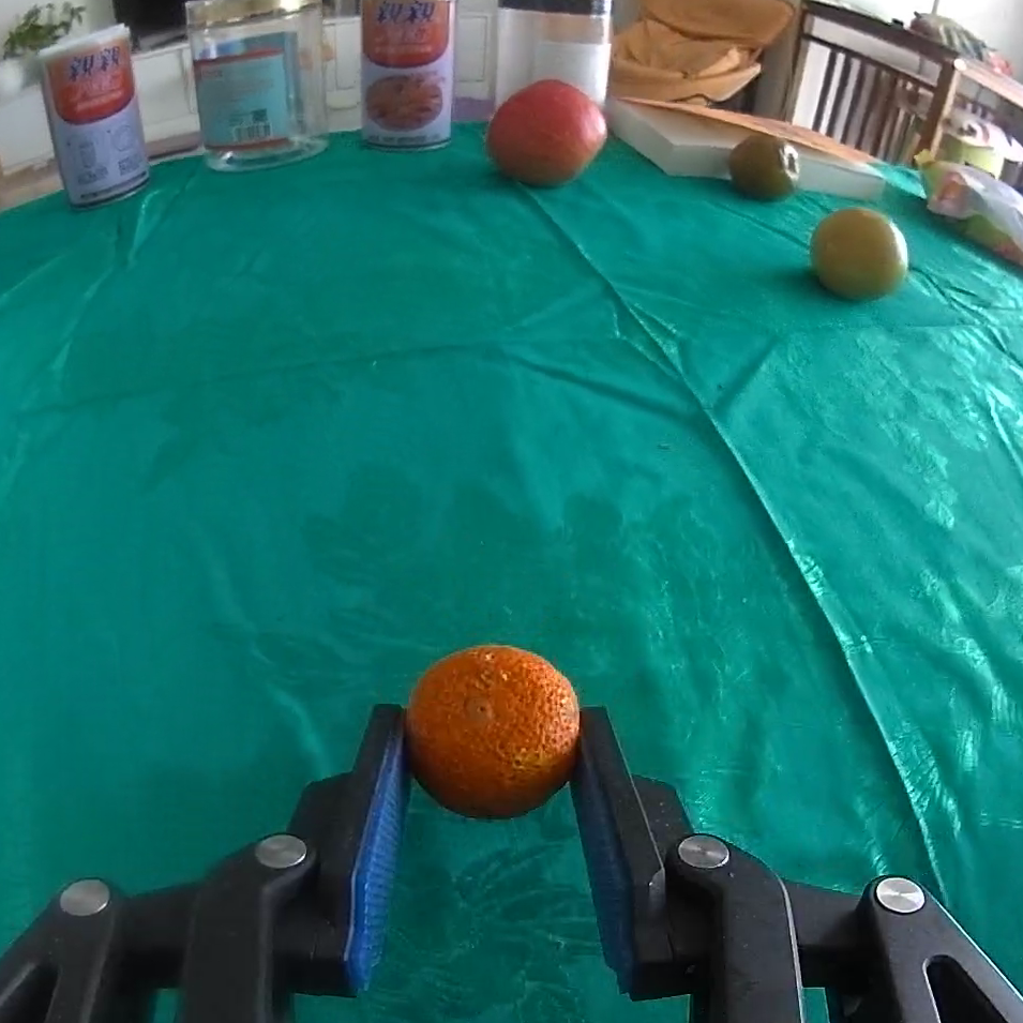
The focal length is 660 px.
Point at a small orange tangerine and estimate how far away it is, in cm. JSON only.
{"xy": [491, 745], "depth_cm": 10.6}
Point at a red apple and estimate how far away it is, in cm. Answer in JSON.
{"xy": [545, 132], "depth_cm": 30.2}
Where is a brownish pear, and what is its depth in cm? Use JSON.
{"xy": [763, 167], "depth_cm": 34.5}
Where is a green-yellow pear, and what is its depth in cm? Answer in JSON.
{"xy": [859, 254], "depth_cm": 26.0}
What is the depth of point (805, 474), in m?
0.201
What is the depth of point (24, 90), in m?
1.609
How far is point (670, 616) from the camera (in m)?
0.164
